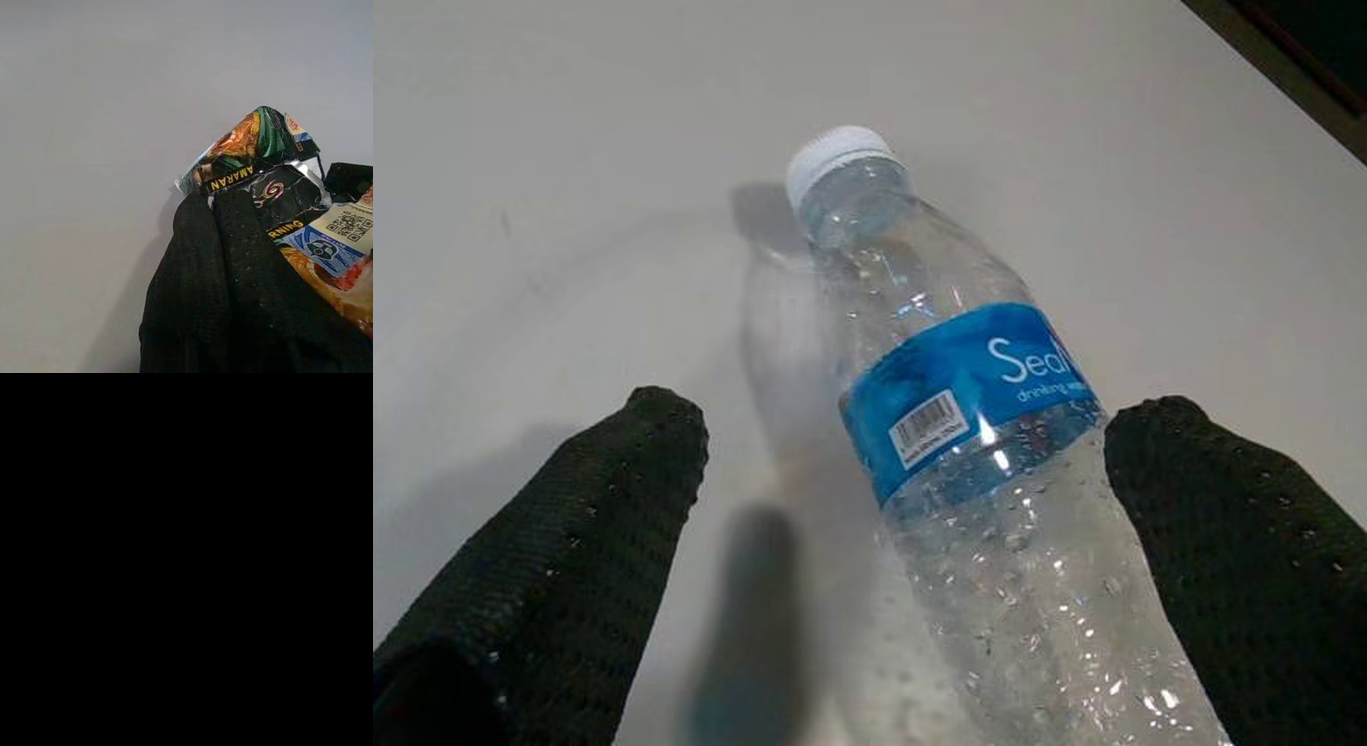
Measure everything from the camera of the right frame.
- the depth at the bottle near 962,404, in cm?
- 11.9 centimetres
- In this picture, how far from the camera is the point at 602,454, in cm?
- 7.4 centimetres
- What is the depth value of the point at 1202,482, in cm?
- 7.6 centimetres
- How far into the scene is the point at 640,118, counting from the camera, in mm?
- 191 millimetres
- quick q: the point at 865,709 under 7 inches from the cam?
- Yep
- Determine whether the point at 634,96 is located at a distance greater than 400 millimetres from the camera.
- Nope
